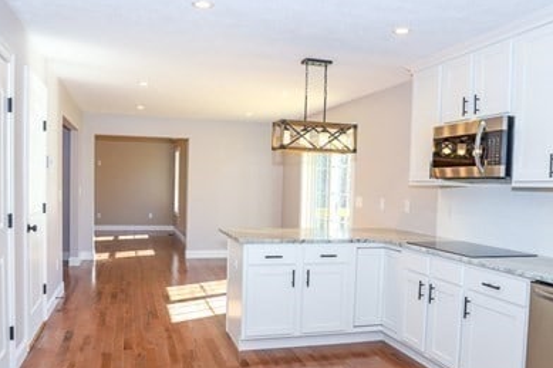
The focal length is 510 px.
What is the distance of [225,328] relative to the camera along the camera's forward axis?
4.51 m

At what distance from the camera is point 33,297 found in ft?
13.5

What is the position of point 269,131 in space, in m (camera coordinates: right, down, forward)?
(-0.12, -0.90, 8.88)

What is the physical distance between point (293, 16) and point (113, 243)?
8.01 metres

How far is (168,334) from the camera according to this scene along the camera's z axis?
432cm

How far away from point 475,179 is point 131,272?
508 centimetres

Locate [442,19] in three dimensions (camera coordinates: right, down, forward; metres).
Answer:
(1.04, -1.03, 3.27)

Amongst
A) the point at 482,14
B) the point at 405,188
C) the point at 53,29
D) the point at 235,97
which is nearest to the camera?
the point at 482,14

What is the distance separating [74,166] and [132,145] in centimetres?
466

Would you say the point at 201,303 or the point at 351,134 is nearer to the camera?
the point at 351,134

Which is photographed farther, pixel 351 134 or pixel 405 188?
pixel 405 188

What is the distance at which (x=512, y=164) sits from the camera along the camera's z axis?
3268mm

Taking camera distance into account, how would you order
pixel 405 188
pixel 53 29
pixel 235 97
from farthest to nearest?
pixel 235 97
pixel 405 188
pixel 53 29

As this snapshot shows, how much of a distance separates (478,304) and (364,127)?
3228 mm

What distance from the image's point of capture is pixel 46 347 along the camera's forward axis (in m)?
3.90

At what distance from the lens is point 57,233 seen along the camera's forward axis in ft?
18.2

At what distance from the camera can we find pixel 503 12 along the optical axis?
10.2ft

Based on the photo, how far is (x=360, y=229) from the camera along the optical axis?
5.27 meters

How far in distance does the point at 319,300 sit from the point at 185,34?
2252 millimetres

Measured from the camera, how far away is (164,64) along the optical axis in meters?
4.64

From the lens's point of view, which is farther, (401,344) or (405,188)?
(405,188)

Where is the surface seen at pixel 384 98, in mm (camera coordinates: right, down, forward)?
(1162, -912, 5568)

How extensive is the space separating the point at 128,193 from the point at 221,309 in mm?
7863
